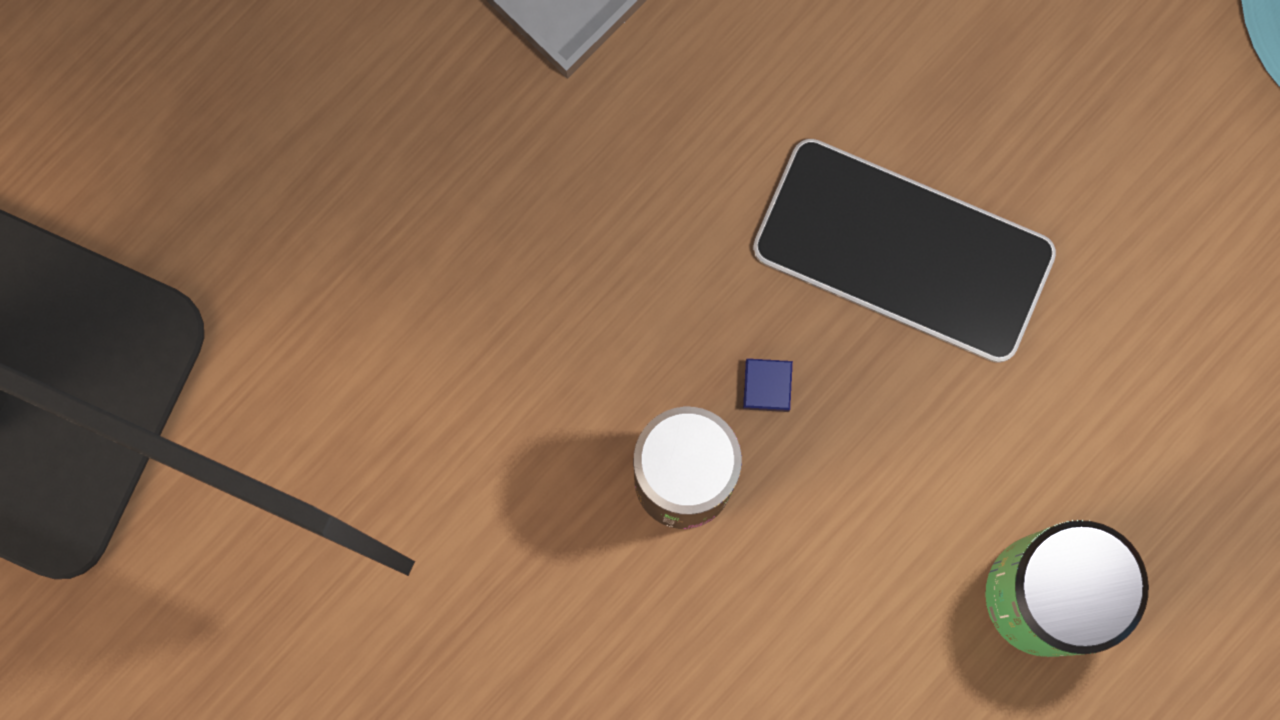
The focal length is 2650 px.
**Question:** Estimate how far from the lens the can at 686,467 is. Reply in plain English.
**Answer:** Approximately 1.30 m.

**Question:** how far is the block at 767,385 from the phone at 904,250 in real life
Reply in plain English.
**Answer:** ~0.11 m

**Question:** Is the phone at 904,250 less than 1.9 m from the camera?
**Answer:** Yes.

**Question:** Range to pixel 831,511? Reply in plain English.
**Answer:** About 1.43 m from the camera.

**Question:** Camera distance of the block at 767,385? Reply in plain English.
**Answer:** Close to 1.43 m.

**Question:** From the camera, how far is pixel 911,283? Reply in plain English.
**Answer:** Around 1.44 m.

